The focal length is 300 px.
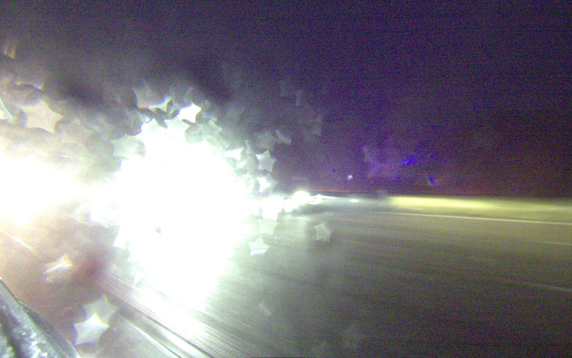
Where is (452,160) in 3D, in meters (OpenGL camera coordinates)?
(13.43, 1.29, -23.41)

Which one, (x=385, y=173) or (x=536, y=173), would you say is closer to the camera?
(x=385, y=173)

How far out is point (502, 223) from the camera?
9.83 m

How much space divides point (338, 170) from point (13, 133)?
28.1 metres

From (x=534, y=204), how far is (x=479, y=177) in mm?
12849

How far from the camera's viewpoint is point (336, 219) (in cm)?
1121

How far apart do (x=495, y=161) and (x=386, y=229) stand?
58.7 ft

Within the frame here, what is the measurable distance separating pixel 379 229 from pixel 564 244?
4063mm

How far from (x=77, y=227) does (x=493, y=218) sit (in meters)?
15.0

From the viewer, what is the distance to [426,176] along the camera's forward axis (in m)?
24.6

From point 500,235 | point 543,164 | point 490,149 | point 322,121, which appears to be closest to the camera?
point 500,235

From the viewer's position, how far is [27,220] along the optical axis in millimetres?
12990

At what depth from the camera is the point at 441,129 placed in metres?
23.8

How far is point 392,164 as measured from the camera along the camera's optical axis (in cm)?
2650

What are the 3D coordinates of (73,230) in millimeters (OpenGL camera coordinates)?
(-6885, -1671, -9828)

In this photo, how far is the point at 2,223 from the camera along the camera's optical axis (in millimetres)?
11985

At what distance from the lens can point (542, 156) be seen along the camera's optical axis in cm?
3140

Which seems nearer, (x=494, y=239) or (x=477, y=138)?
(x=494, y=239)

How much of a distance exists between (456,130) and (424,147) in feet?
8.65

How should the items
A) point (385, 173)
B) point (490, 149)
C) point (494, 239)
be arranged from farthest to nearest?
point (385, 173) → point (490, 149) → point (494, 239)

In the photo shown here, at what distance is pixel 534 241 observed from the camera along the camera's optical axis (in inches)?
271

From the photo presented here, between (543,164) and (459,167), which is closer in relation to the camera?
(459,167)

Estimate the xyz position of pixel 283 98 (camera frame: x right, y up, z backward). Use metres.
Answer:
(0.01, 0.42, -1.61)
